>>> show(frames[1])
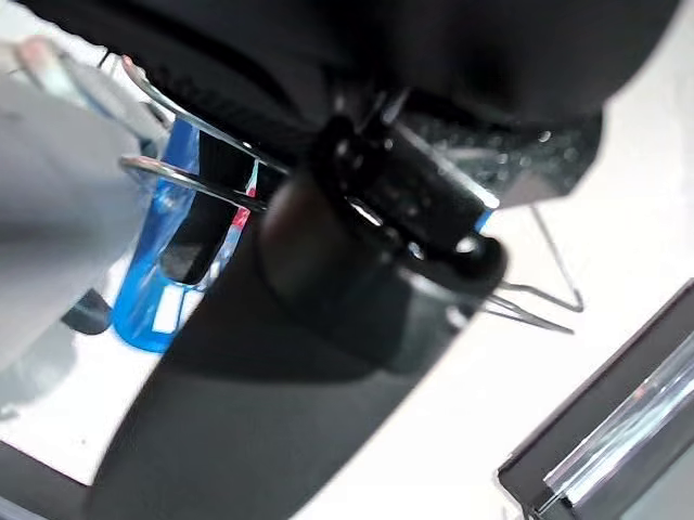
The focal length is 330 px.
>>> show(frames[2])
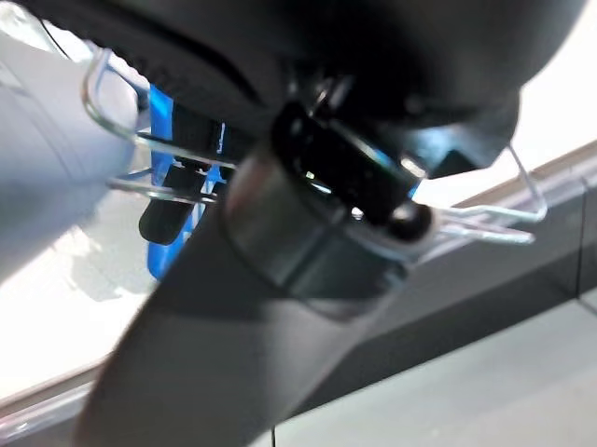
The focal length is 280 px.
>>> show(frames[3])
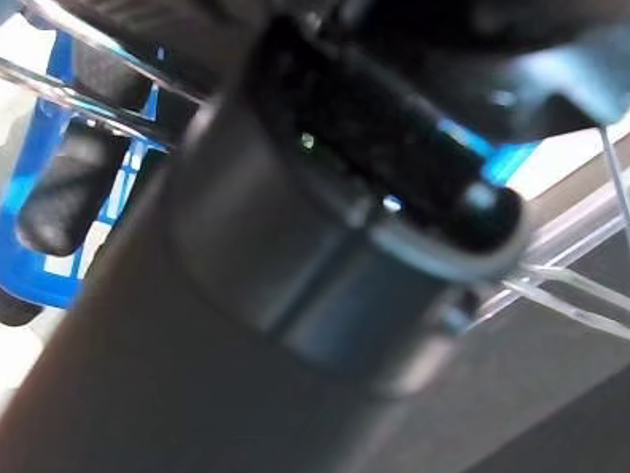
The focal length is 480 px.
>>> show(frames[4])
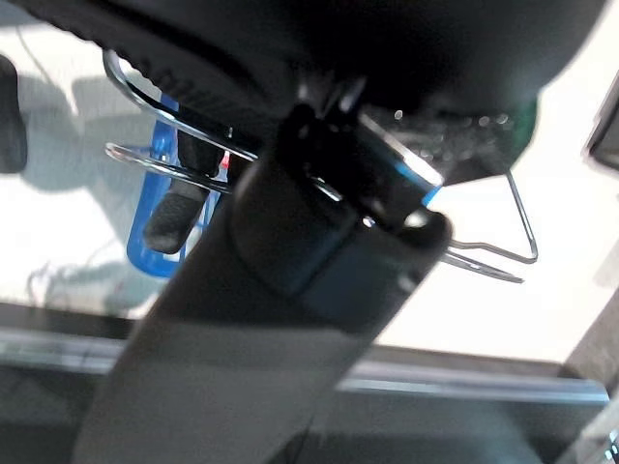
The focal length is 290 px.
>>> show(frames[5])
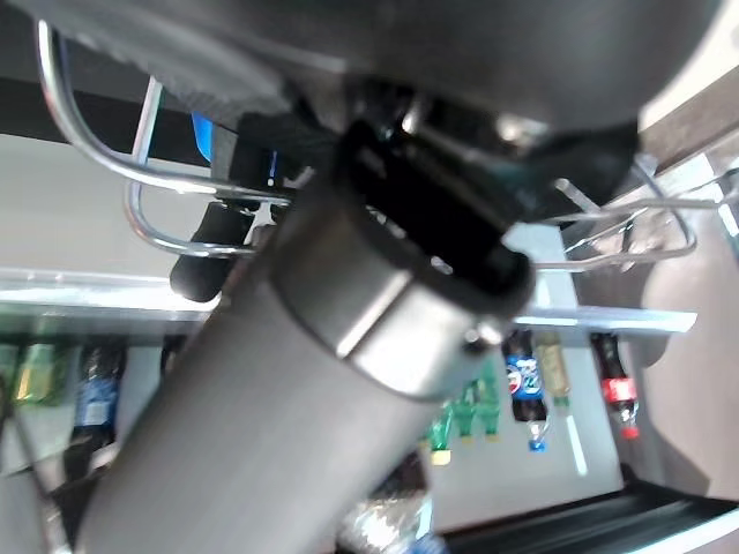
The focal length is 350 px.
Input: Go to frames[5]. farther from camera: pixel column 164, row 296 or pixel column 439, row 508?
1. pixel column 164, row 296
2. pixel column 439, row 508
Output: 2.
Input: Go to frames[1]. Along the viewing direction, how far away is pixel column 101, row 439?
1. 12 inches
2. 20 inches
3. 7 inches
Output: 2.
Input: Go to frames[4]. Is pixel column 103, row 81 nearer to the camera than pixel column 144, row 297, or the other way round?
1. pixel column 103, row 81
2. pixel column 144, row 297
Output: 1.
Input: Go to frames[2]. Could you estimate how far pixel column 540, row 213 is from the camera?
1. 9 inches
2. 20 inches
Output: 2.
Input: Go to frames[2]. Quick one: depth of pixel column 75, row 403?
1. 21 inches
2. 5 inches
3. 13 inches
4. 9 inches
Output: 1.
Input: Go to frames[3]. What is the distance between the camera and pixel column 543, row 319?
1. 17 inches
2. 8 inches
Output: 1.
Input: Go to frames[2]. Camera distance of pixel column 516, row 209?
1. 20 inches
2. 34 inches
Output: 1.
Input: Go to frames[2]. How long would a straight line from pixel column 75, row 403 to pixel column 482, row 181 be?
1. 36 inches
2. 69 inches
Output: 1.
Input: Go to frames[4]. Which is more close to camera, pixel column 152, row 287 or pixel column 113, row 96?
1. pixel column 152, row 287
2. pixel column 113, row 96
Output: 2.
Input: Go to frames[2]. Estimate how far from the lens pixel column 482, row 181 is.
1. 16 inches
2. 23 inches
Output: 2.
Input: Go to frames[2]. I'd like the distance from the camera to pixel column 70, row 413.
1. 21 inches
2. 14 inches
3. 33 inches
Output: 1.
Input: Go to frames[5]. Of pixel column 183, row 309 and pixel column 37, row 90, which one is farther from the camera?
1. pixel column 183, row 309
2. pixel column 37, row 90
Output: 2.
